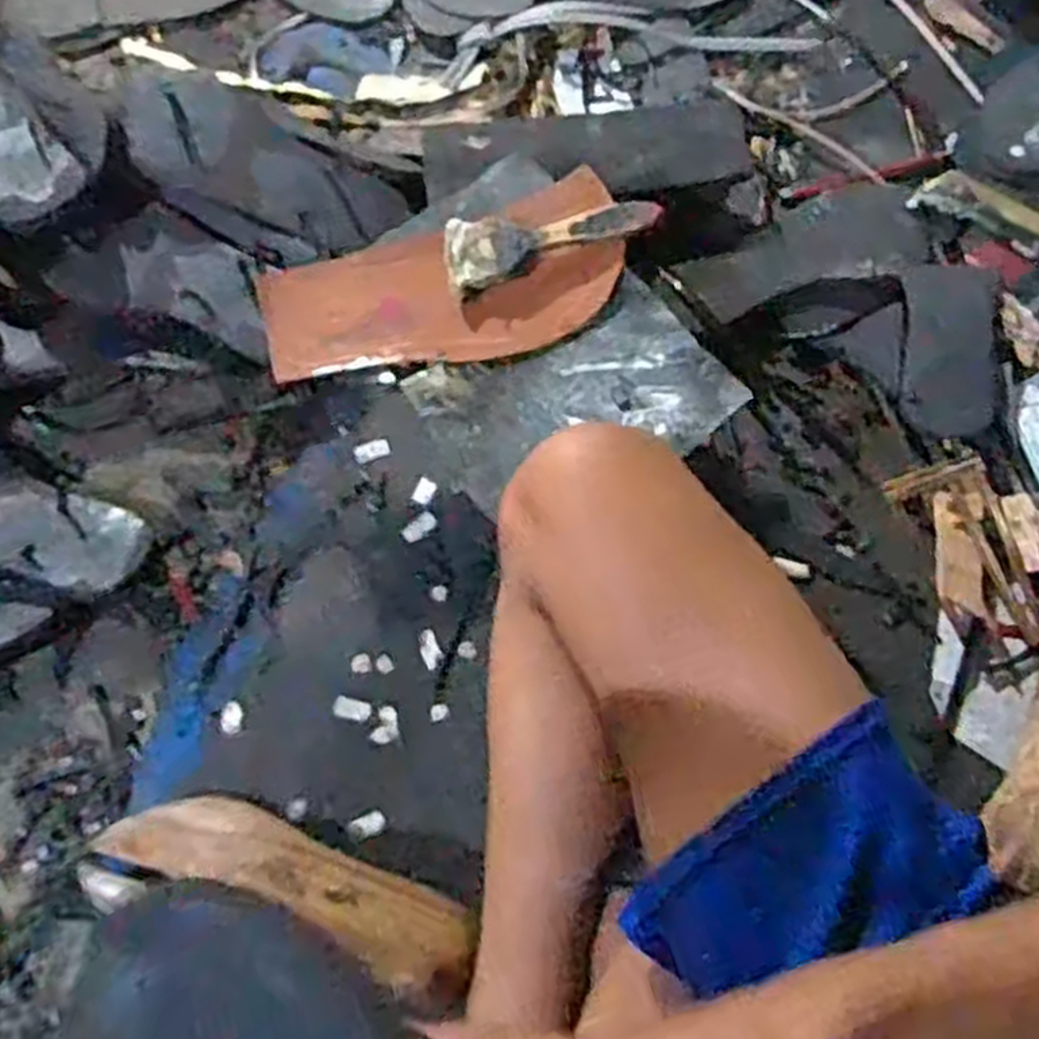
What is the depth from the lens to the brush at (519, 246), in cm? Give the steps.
Opposite edges: (449, 283), (659, 204)
Physical span across the view ≈ 15.5 cm
Span in pixels = √((659 - 449)² + (283 - 204)²) = 224 px
Focal length ≈ 1020 px
Distance = focal length · physical span / span in pixels = 1020 · 15.5 / 224 = 70.6 cm
